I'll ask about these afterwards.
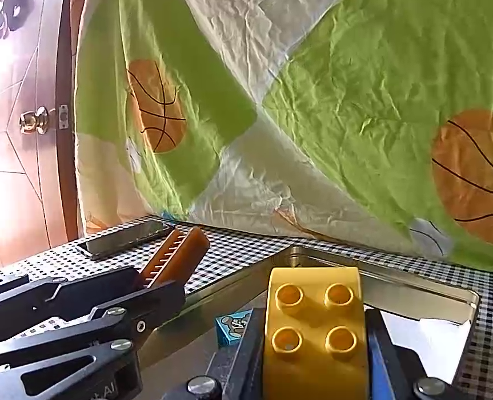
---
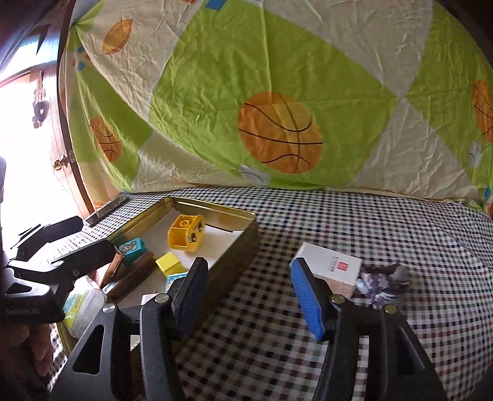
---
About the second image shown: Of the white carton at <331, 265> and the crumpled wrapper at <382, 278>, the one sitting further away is the white carton.
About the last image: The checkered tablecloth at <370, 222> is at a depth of 27.0 centimetres.
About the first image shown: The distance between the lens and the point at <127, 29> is 56.7 centimetres.
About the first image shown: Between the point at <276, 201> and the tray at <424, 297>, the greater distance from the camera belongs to the point at <276, 201>.
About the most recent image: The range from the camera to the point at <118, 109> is 38.1 centimetres.
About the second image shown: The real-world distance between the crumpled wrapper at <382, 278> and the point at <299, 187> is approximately 27.4 centimetres.
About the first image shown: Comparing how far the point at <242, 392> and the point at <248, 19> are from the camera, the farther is the point at <248, 19>.
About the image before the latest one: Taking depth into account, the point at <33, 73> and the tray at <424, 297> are 92.7 centimetres apart.
